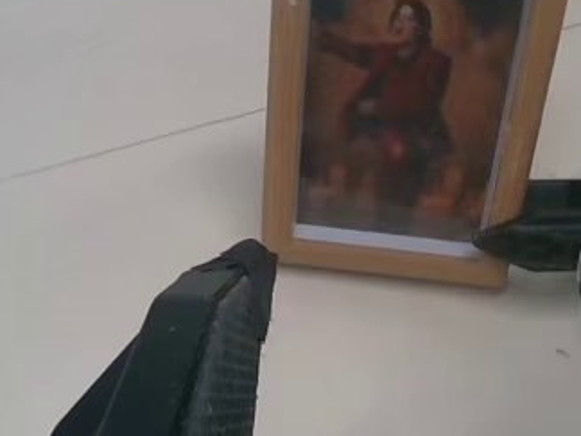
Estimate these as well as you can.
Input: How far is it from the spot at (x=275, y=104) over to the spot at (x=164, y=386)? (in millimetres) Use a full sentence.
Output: A straight line from the spot at (x=275, y=104) to the spot at (x=164, y=386) would be 225 mm long.
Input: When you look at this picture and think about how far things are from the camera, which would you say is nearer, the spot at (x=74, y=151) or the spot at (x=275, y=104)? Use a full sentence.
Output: The nearer to the camera, of the spot at (x=74, y=151) and the spot at (x=275, y=104), is the spot at (x=275, y=104).
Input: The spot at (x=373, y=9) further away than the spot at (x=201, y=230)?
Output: no
